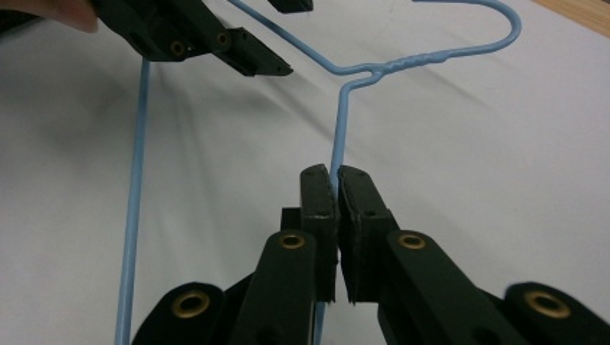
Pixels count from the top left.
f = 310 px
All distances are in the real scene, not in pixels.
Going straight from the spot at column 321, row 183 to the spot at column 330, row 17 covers 7.4 inches.
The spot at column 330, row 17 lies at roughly 9.3 inches from the camera.
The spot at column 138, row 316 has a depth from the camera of 5.4 inches.
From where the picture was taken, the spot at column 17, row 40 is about 8.2 inches away.
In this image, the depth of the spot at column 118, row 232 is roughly 6.0 inches.
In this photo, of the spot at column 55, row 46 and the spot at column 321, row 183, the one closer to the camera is the spot at column 321, row 183.
